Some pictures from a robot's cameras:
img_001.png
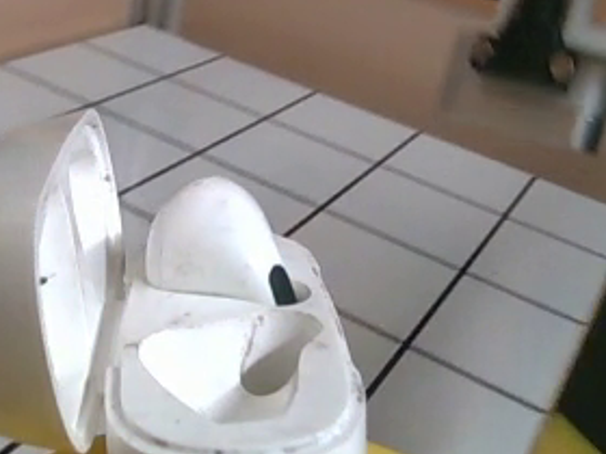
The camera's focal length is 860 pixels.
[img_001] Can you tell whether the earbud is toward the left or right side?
left

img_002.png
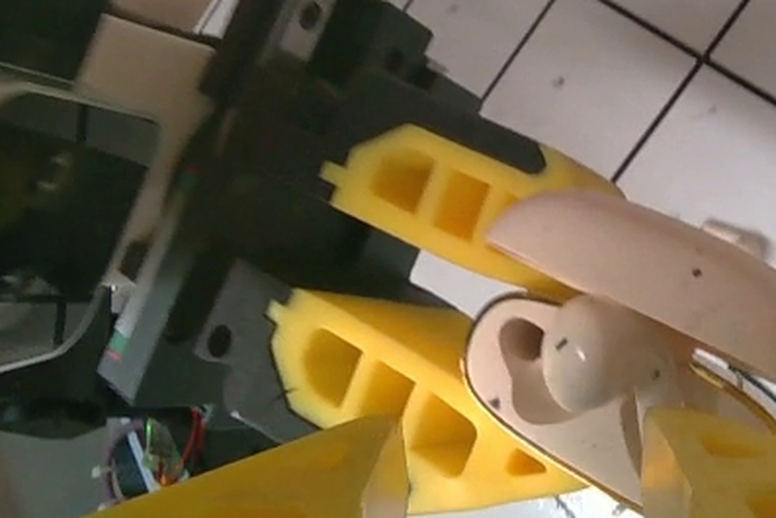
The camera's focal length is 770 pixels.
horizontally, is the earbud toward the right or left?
right

